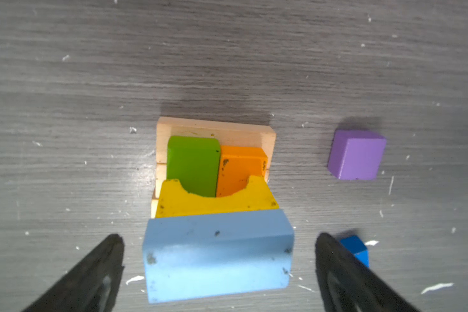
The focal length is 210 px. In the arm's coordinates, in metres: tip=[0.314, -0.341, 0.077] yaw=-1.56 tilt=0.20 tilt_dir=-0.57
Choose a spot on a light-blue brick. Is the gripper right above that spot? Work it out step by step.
Light-blue brick: pixel (224, 253)
Going straight down, the gripper lands at: (213, 248)
Gap right in the image ≈ 0.003 m
Gap up in the image ≈ 0.008 m, ignoring height (the point only appears below the landing spot because of the viewpoint)
Image right, in the arm's axes = (cos(yaw), sin(yaw)) = (cos(-1.56), sin(-1.56)) = (0.011, -1.000)
Image up, in the arm's axes = (-sin(yaw), cos(yaw)) = (1.000, 0.011)
Move = gap right × image right + gap up × image up = 0.003 × (0.011, -1.000) + 0.008 × (1.000, 0.011) = (0.008, -0.003) m
Target = tip + move = (0.314, -0.341) + (0.008, -0.003) = (0.322, -0.344) m
Length of the move = √(0.008² + (-0.003)²) = 0.009 m
Lined up (within 0.02 m)? 0.009 < 0.02, so yes
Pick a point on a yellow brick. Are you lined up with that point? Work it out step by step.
Yellow brick: pixel (178, 203)
Going straight down, the gripper lands at: (213, 248)
Gap right in the image ≈ -0.015 m
Gap up in the image ≈ 0.013 m
Image right, in the arm's axes = (cos(yaw), sin(yaw)) = (cos(-1.56), sin(-1.56)) = (0.011, -1.000)
Image up, in the arm's axes = (-sin(yaw), cos(yaw)) = (1.000, 0.011)
Move = gap right × image right + gap up × image up = -0.015 × (0.011, -1.000) + 0.013 × (1.000, 0.011) = (0.013, 0.015) m
Target = tip + move = (0.314, -0.341) + (0.013, 0.015) = (0.327, -0.326) m
Length of the move = √(0.013² + 0.015²) = 0.01985 m
Lined up (within 0.02 m)? 0.01985 < 0.02, so yes
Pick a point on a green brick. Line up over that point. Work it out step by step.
Green brick: pixel (193, 154)
Going straight down, the gripper lands at: (213, 248)
Gap right in the image ≈ -0.007 m
Gap up in the image ≈ 0.028 m
Image right, in the arm's axes = (cos(yaw), sin(yaw)) = (cos(-1.56), sin(-1.56)) = (0.011, -1.000)
Image up, in the arm's axes = (-sin(yaw), cos(yaw)) = (1.000, 0.011)
Move = gap right × image right + gap up × image up = -0.007 × (0.011, -1.000) + 0.028 × (1.000, 0.011) = (0.028, 0.007) m
Target = tip + move = (0.314, -0.341) + (0.028, 0.007) = (0.342, -0.334) m
Length of the move = √(0.028² + 0.007²) = 0.029 m
Lined up already (within 0.02 m)? 0.029 ≥ 0.02, so no
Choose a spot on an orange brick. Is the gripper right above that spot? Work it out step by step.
Orange brick: pixel (243, 162)
Going straight down, the gripper lands at: (213, 248)
Gap right in the image ≈ 0.022 m
Gap up in the image ≈ 0.022 m
Image right, in the arm's axes = (cos(yaw), sin(yaw)) = (cos(-1.56), sin(-1.56)) = (0.011, -1.000)
Image up, in the arm's axes = (-sin(yaw), cos(yaw)) = (1.000, 0.011)
Move = gap right × image right + gap up × image up = 0.022 × (0.011, -1.000) + 0.022 × (1.000, 0.011) = (0.022, -0.022) m
Target = tip + move = (0.314, -0.341) + (0.022, -0.022) = (0.336, -0.363) m
Length of the move = √(0.022² + (-0.022)²) = 0.031 m
Lined up (within 0.02 m)? 0.031 ≥ 0.02, so no
